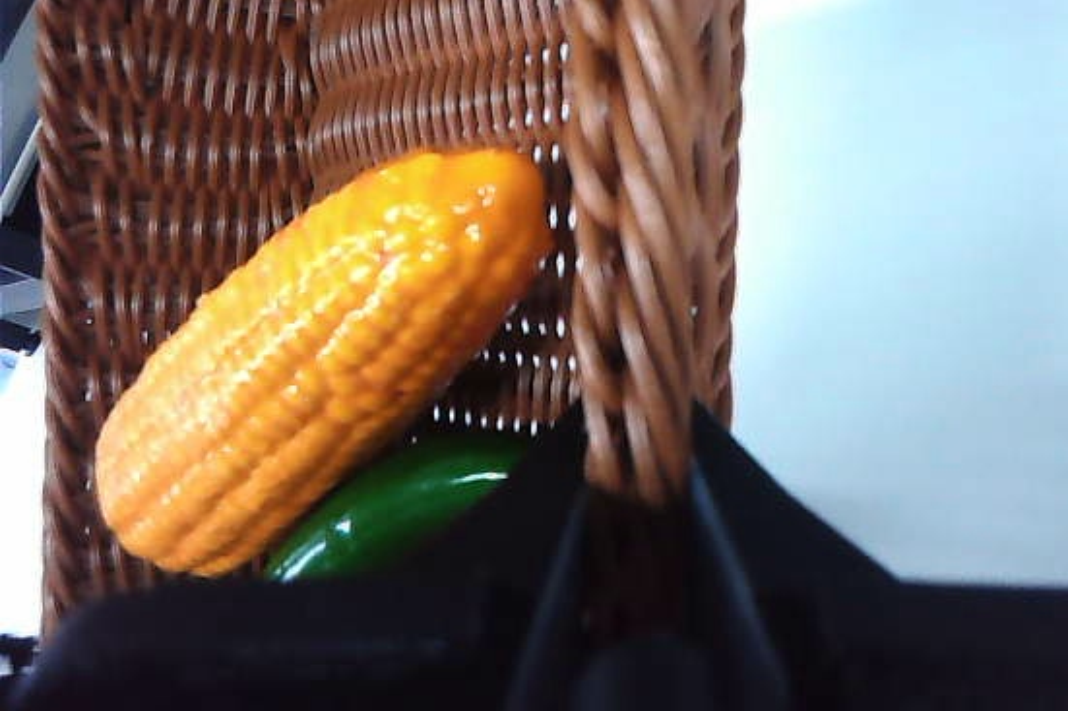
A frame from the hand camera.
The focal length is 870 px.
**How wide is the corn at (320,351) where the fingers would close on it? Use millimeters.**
43 mm.

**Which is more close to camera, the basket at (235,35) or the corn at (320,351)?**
The corn.

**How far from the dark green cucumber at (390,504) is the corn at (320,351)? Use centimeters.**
3.1 cm.

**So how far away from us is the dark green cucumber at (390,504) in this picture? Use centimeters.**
16.0 cm.

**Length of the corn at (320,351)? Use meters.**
0.112 m.

